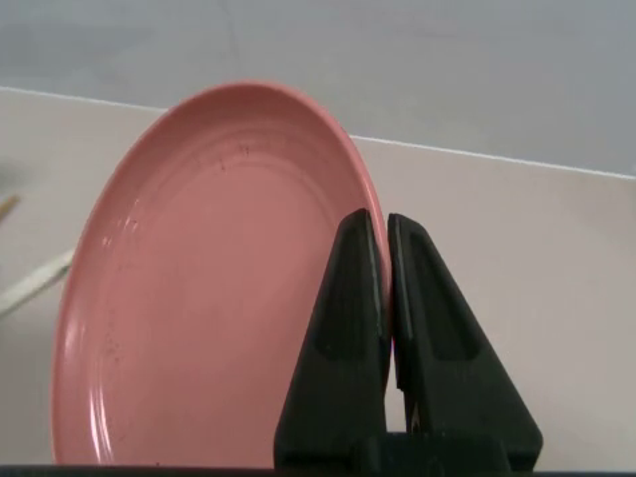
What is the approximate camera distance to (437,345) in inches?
3.28

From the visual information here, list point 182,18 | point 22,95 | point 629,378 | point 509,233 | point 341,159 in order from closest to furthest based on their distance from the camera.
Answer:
1. point 341,159
2. point 629,378
3. point 509,233
4. point 182,18
5. point 22,95

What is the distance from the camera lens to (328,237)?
0.146 meters

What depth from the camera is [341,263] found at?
0.335 ft

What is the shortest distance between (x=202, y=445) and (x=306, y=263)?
75 mm

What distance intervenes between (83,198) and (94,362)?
0.522m

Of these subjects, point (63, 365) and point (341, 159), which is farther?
point (63, 365)

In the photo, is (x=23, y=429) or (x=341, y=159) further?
(x=23, y=429)

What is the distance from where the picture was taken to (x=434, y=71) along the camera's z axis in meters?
0.598

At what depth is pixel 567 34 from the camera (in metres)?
0.503

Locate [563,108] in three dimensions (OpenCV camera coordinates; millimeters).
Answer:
(325, -172, 555)

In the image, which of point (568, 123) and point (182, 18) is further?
point (182, 18)

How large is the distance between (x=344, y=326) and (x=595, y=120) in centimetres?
60.9

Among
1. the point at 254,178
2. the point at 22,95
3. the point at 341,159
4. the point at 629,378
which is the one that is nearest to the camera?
the point at 341,159

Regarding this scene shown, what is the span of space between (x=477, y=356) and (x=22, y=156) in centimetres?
88.7

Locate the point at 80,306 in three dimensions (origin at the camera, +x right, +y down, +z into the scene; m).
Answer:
(-0.107, 0.031, 0.204)

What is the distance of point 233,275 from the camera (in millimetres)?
172

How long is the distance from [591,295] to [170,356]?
0.427 metres

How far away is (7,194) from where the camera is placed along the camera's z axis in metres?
0.674

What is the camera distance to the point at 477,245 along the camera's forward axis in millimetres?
508

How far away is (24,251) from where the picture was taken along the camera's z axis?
554mm

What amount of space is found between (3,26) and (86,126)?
32.1 cm

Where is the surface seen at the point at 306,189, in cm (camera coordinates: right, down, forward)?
(-0.4, -1.8, 15.6)
